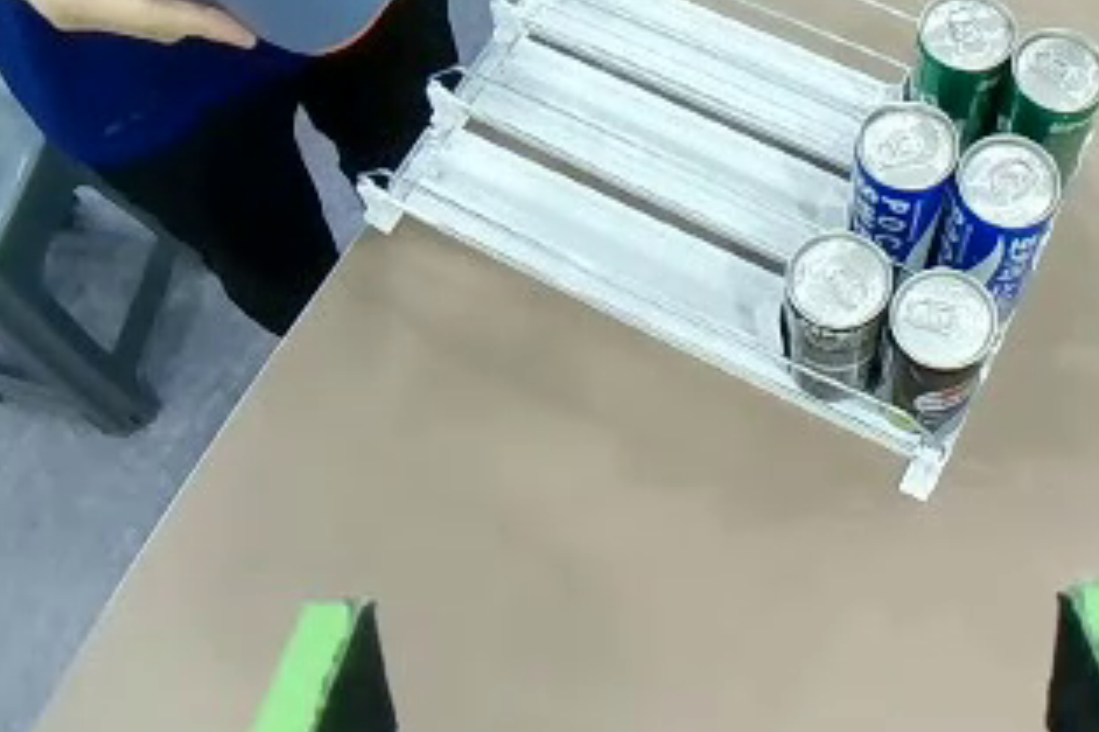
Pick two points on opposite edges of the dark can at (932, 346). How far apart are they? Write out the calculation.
Physical size ≈ 4.7 cm
Opposite edges: (891, 329), (981, 367)
Size in pixels = √((981 - 891)² + (367 - 329)²) = 98 px
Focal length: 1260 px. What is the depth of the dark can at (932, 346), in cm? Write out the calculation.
Depth = focal length × physical size / size in pixels = 1260 × 4.7 / 98 = 60.4 cm
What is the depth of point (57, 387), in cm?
155.6
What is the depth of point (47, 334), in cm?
141.7
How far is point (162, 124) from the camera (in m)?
0.855
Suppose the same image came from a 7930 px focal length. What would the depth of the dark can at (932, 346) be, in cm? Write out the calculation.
Depth = focal length × physical size / size in pixels = 7930 × 4.7 / 98 = 380.3 cm
